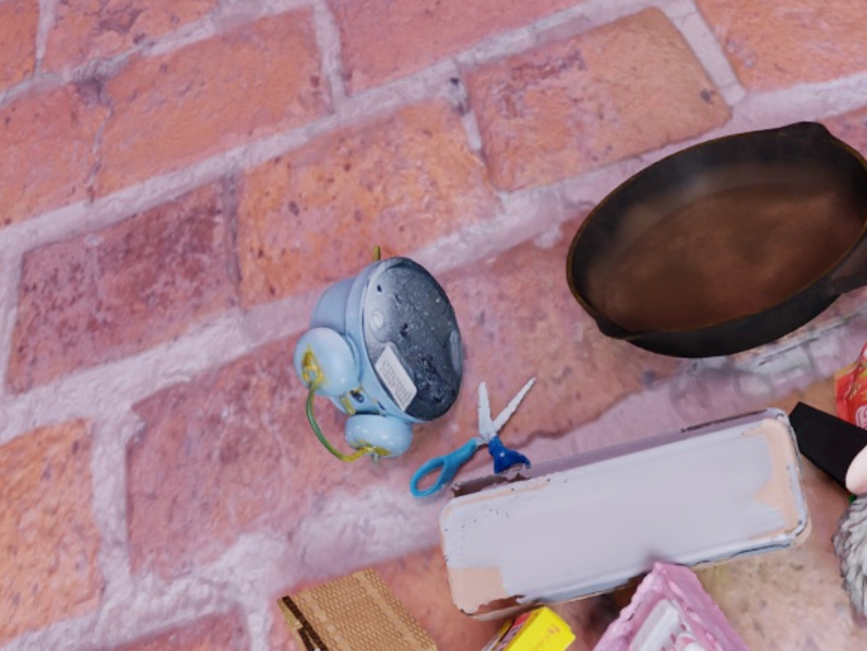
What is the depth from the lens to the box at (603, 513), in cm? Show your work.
Edges: (442, 556), (801, 471)
True span parallel to the image plane ≈ 22.0 cm
Span in the image = √((801 - 442)² + (556 - 471)²) = 369 px
Focal length ≈ 1380 px
Distance = focal length × true span / span in the image = 1380 × 22.0 / 369 = 82.3 cm
